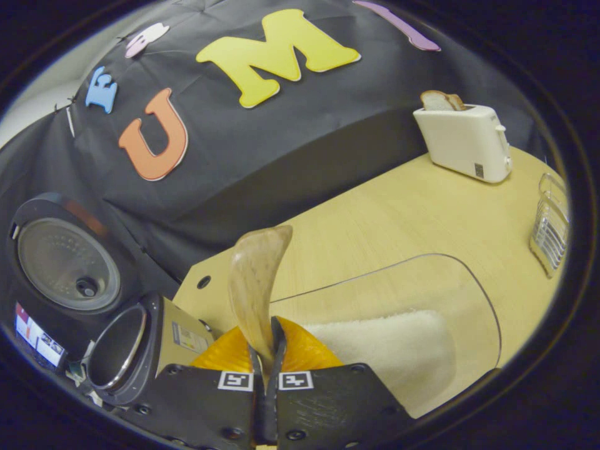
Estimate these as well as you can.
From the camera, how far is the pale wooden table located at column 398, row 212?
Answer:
It's roughly 0.387 m from the lens.
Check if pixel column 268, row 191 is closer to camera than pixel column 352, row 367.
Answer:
no
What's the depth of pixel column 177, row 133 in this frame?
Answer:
Pixel column 177, row 133 sits about 0.483 m away.
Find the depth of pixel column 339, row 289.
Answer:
Its depth is about 0.309 m.
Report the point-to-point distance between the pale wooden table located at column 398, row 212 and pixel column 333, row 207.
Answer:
0.190 m or so.
